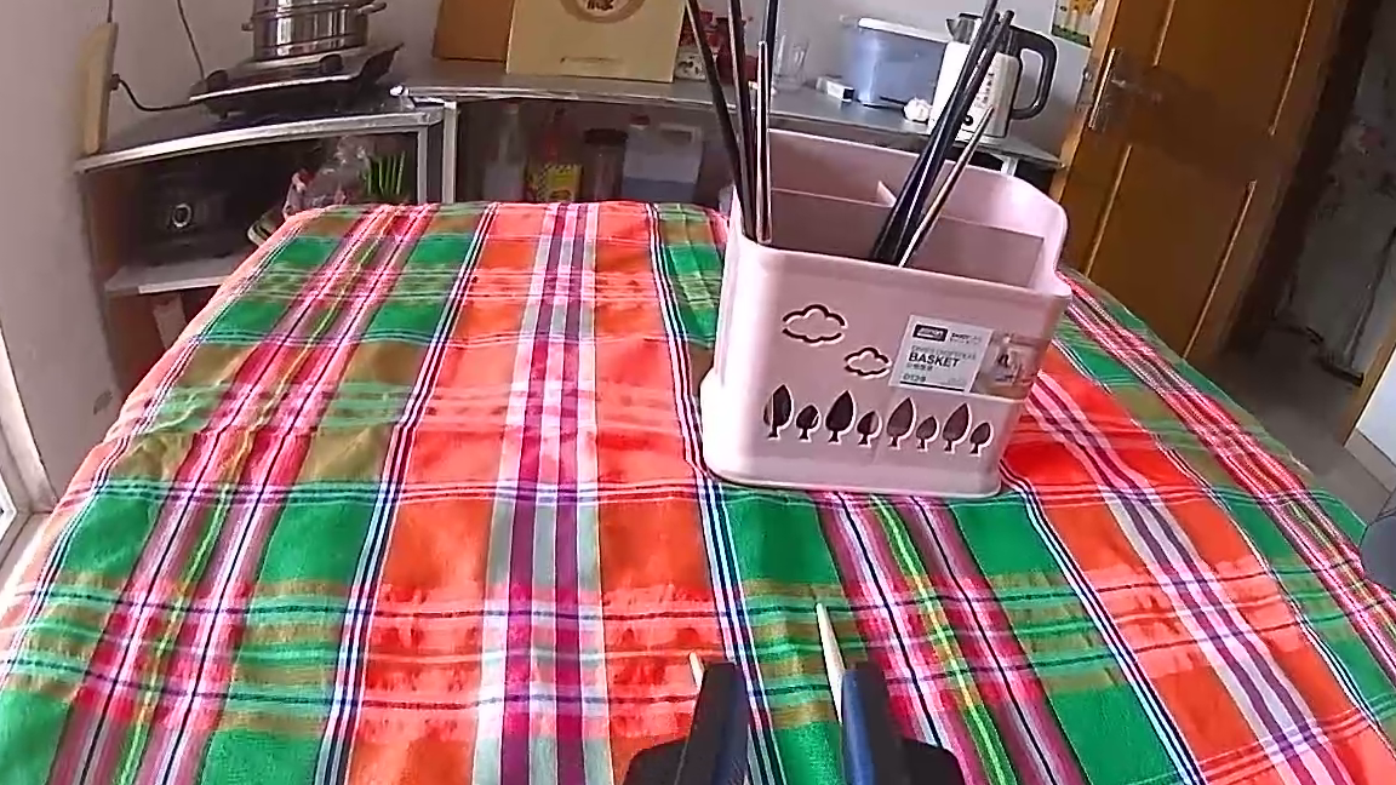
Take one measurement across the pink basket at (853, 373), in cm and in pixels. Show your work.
Real size ≈ 14.3 cm
Edges: (721, 300), (1043, 355)
Size in pixels = √((1043 − 721)² + (355 − 300)²) = 327 px
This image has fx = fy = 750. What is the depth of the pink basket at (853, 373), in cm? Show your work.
Distance from the camera = focal length × real size ÷ size in pixels = 750 × 14.3 ÷ 327 = 32.8 cm
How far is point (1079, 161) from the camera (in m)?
1.312
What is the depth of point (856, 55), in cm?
136.3
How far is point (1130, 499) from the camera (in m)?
0.378
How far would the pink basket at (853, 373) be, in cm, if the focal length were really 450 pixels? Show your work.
Distance from the camera = focal length × real size ÷ size in pixels = 450 × 14.3 ÷ 327 = 19.7 cm
